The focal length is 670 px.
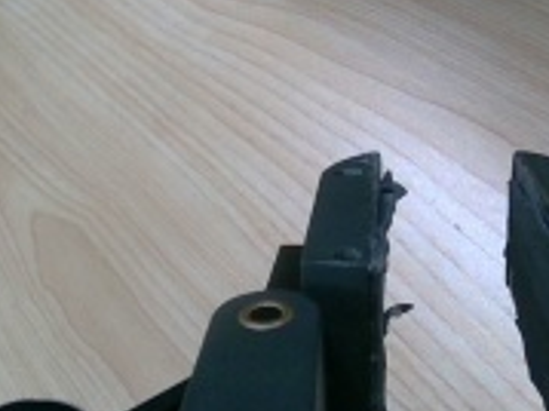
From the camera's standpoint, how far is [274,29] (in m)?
0.269

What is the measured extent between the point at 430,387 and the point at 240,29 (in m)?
0.167

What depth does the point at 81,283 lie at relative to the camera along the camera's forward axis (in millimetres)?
253

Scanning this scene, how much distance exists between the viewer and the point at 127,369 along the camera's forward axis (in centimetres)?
22.7

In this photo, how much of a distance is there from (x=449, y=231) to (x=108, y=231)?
5.04 inches

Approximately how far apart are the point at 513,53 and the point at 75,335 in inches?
6.99

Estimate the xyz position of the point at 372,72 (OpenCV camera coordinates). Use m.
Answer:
(0.036, -0.048, 0.237)

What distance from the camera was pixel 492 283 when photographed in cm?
18.3

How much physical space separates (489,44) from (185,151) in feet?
0.390

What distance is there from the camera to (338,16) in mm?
257

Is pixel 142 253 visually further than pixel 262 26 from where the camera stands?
No

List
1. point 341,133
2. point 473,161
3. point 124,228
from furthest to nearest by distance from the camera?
point 124,228 > point 341,133 > point 473,161

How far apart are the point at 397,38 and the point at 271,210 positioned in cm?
7.8

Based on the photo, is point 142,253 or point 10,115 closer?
point 142,253

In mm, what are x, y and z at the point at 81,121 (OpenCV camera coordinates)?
(-78, -36, 295)

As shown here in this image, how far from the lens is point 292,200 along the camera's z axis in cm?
22.7

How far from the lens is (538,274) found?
0.280 feet

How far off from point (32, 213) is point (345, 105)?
0.434ft

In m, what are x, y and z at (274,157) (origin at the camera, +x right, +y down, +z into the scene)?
(0.001, -0.017, 0.239)

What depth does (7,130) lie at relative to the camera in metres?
0.313

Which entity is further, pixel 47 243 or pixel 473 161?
pixel 47 243

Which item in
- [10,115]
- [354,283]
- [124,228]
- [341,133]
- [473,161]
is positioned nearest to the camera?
[354,283]

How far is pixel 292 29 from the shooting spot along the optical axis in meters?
0.265
